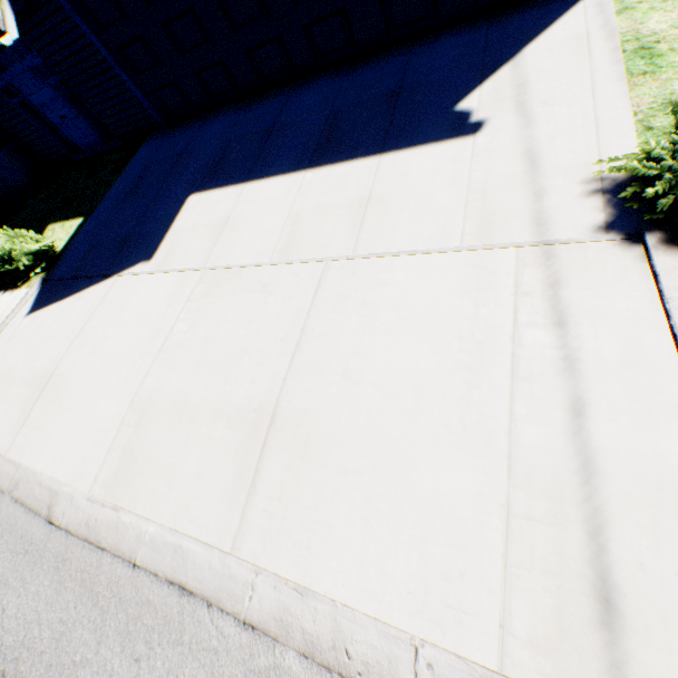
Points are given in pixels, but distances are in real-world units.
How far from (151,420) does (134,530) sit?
44.5 inches

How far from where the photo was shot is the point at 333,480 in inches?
120

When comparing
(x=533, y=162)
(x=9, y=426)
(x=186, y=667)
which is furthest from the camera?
(x=9, y=426)

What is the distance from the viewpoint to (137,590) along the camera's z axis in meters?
3.28

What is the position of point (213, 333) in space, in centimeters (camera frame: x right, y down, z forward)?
(-160, -7, 453)

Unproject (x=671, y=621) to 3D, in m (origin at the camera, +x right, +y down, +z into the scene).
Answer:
(1.80, 1.52, 1.97)

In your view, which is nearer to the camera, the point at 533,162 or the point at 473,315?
the point at 473,315

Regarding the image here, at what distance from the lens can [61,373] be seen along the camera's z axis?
17.7ft

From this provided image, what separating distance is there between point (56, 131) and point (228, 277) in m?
10.4

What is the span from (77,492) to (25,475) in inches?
46.6

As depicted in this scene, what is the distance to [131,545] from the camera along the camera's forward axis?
11.6 ft

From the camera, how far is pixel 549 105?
4.25 metres

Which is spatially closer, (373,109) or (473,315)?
(473,315)

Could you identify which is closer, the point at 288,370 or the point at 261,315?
the point at 288,370

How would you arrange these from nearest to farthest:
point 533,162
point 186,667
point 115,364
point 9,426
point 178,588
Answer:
point 186,667 < point 178,588 < point 533,162 < point 115,364 < point 9,426

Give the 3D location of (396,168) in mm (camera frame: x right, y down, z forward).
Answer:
(772, -2301, 4784)

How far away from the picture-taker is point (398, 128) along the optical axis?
5.21m

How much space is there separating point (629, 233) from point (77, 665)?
6131 mm

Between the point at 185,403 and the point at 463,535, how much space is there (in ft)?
10.2

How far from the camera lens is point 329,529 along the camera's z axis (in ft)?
9.44

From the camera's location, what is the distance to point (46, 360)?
576 cm

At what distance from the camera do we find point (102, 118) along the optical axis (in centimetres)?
951

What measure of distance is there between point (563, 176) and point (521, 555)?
3.55 metres
